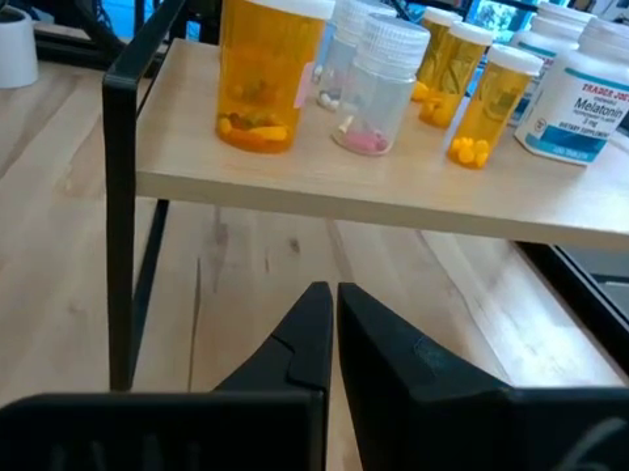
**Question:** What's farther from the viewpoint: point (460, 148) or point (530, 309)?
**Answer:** point (530, 309)

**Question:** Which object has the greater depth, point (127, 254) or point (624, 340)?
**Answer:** point (624, 340)

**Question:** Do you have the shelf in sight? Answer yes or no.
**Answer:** yes

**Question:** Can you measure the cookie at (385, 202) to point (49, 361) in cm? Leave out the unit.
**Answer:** not in view

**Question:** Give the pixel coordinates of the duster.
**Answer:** not in view

